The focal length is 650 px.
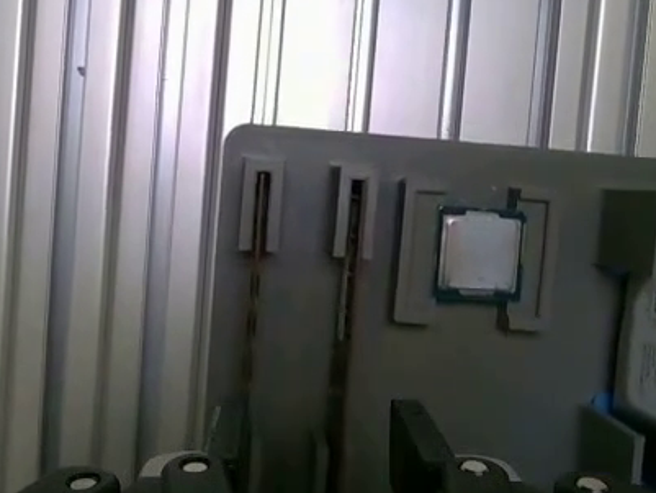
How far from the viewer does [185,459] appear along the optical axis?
11.5cm

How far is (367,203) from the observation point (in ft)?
0.80

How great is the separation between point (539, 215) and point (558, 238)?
17mm

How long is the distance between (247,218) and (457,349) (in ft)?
0.35

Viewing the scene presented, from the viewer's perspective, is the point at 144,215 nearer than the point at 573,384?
Yes

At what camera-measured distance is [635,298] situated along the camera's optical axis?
27.2cm

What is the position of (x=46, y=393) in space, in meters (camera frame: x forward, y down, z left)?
(0.266, 0.062, 0.119)

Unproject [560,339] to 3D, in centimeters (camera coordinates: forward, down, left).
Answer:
(28.3, 3.9, -9.8)

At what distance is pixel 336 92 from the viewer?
269 mm

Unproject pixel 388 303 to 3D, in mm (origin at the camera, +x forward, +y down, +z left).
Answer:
(271, 23, -24)

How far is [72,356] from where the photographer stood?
265mm

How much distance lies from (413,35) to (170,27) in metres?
0.10

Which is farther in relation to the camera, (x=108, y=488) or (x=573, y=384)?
(x=573, y=384)

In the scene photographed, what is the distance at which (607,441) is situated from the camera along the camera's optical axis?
0.27 metres

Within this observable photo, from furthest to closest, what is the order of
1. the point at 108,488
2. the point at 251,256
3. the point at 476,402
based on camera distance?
the point at 476,402, the point at 251,256, the point at 108,488

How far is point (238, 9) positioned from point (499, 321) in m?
0.17

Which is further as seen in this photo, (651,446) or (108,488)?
(651,446)

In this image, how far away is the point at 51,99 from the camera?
254 mm

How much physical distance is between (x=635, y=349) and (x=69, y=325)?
23.1 cm

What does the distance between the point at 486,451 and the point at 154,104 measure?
202 millimetres

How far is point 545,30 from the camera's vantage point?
0.921 feet

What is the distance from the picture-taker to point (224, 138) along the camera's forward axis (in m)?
0.27

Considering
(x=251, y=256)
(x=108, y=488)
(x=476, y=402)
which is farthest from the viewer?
(x=476, y=402)
